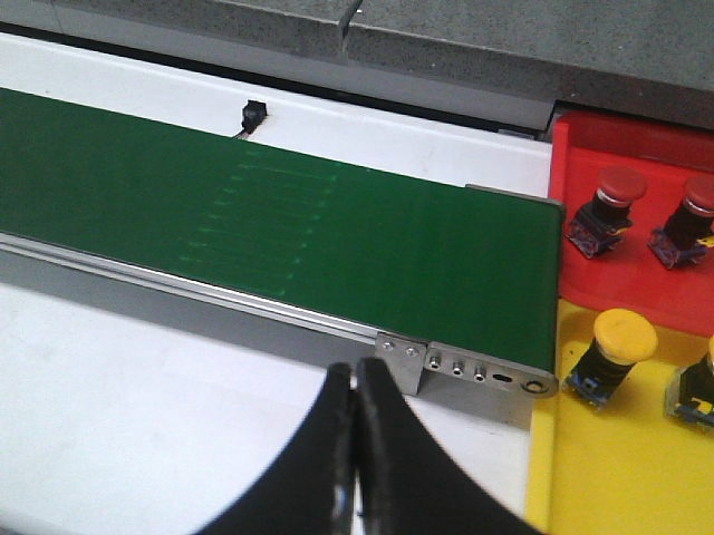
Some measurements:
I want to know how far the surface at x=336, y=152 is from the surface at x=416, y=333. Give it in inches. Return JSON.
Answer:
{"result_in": 10.8}
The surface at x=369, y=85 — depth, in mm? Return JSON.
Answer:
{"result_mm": 603}
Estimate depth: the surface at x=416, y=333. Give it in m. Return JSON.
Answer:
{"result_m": 0.347}
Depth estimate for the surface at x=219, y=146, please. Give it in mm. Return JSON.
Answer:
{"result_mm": 457}
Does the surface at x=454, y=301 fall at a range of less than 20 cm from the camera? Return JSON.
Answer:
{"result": false}
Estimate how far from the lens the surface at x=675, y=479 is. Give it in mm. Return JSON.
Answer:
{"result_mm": 358}
